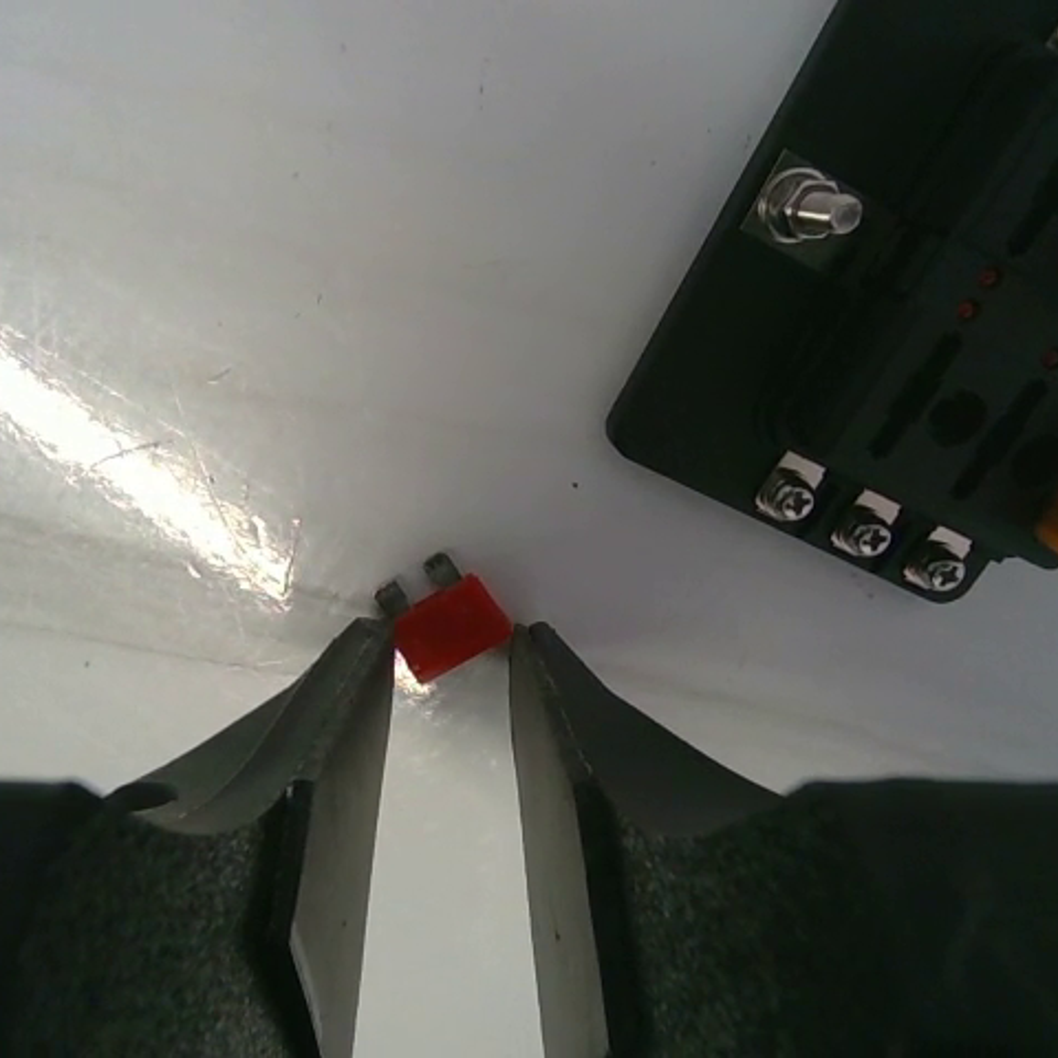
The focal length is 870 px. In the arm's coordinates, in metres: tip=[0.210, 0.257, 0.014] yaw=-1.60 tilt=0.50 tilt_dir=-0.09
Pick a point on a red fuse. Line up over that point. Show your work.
Red fuse: pixel (457, 622)
Where the gripper would land: (433, 639)
Error right in the picture: about 0.004 m
Error up in the picture: about 0.004 m
Picture right, in the arm's axes = (cos(yaw), sin(yaw)) = (cos(-1.60), sin(-1.60)) = (-0.029, -1.000)
Picture up, in the arm's axes = (-sin(yaw), cos(yaw)) = (1.000, -0.029)
Move = error right * picture right + error up * picture up = 0.004 * (-0.029, -1.000) + 0.004 * (1.000, -0.029) = (0.004, -0.004) m
Goal = tip + move = (0.210, 0.257) + (0.004, -0.004) = (0.214, 0.253) m
Length of the move = sqrt(0.004^2 + (-0.004)^2) = 0.006 m
Already lined up (within 0.02 m)? 0.006 < 0.02, so yes
